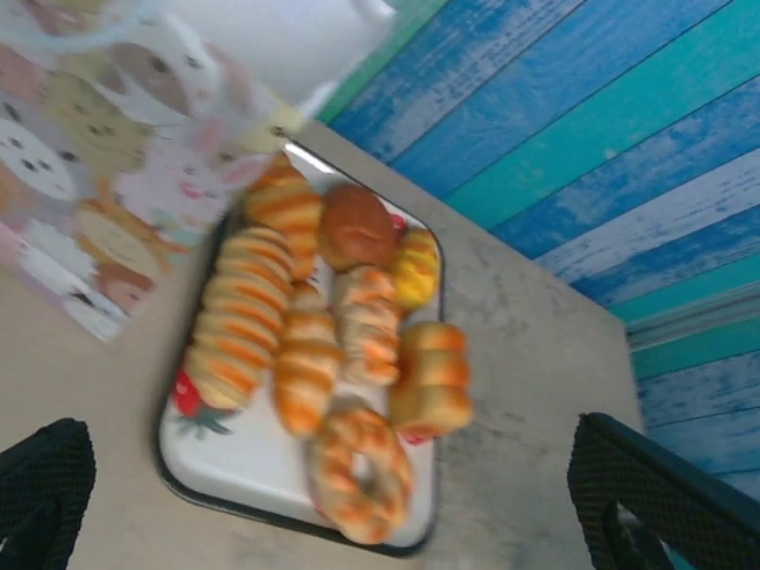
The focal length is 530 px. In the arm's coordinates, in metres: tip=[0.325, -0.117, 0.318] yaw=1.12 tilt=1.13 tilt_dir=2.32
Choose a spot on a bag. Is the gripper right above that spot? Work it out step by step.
Bag: pixel (87, 104)
Going straight down, the gripper lands at: (15, 529)
Error right in the picture ≈ -0.046 m (measured parallel to the ground, though from here the point appears right of the landing spot)
Error up in the picture ≈ 0.145 m
Picture right, in the arm's axes = (cos(yaw), sin(yaw)) = (cos(1.12), sin(1.12)) = (0.436, 0.900)
Picture up, in the arm's axes = (-sin(yaw), cos(yaw)) = (-0.900, 0.436)
Move = error right × picture right + error up × picture up = -0.046 × (0.436, 0.900) + 0.145 × (-0.900, 0.436) = (-0.151, 0.022) m
Target = tip + move = (0.325, -0.117) + (-0.151, 0.022) = (0.174, -0.095) m
Length of the move = √((-0.151)² + 0.022²) = 0.153 m
Lined up (within 0.02 m)? 0.153 ≥ 0.02, so no
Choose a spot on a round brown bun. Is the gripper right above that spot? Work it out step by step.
Round brown bun: pixel (356, 230)
Going straight down, the gripper lands at: (15, 529)
Error right in the picture ≈ 0.219 m
Error up in the picture ≈ 0.262 m
Picture right, in the arm's axes = (cos(yaw), sin(yaw)) = (cos(1.12), sin(1.12)) = (0.436, 0.900)
Picture up, in the arm's axes = (-sin(yaw), cos(yaw)) = (-0.900, 0.436)
Move = error right × picture right + error up × picture up = 0.219 × (0.436, 0.900) + 0.262 × (-0.900, 0.436) = (-0.140, 0.311) m
Target = tip + move = (0.325, -0.117) + (-0.140, 0.311) = (0.185, 0.194) m
Length of the move = √((-0.140)² + 0.311²) = 0.341 m
Lined up (within 0.02 m)? 0.341 ≥ 0.02, so no
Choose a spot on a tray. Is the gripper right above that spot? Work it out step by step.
Tray: pixel (226, 461)
Going straight down, the gripper lands at: (15, 529)
Error right in the picture ≈ 0.128 m
Error up in the picture ≈ 0.050 m
Picture right, in the arm's axes = (cos(yaw), sin(yaw)) = (cos(1.12), sin(1.12)) = (0.436, 0.900)
Picture up, in the arm's axes = (-sin(yaw), cos(yaw)) = (-0.900, 0.436)
Move = error right × picture right + error up × picture up = 0.128 × (0.436, 0.900) + 0.050 × (-0.900, 0.436) = (0.011, 0.137) m
Target = tip + move = (0.325, -0.117) + (0.011, 0.137) = (0.336, 0.020) m
Length of the move = √(0.011² + 0.137²) = 0.137 m
Lined up (within 0.02 m)? 0.137 ≥ 0.02, so no
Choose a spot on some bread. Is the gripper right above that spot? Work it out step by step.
Bread: pixel (307, 359)
Going straight down, the gripper lands at: (15, 529)
Error right in the picture ≈ 0.175 m
Error up in the picture ≈ 0.129 m
Picture right, in the arm's axes = (cos(yaw), sin(yaw)) = (cos(1.12), sin(1.12)) = (0.436, 0.900)
Picture up, in the arm's axes = (-sin(yaw), cos(yaw)) = (-0.900, 0.436)
Move = error right × picture right + error up × picture up = 0.175 × (0.436, 0.900) + 0.129 × (-0.900, 0.436) = (-0.040, 0.214) m
Target = tip + move = (0.325, -0.117) + (-0.040, 0.214) = (0.285, 0.097) m
Length of the move = √((-0.040)² + 0.214²) = 0.218 m
Lined up (within 0.02 m)? 0.218 ≥ 0.02, so no
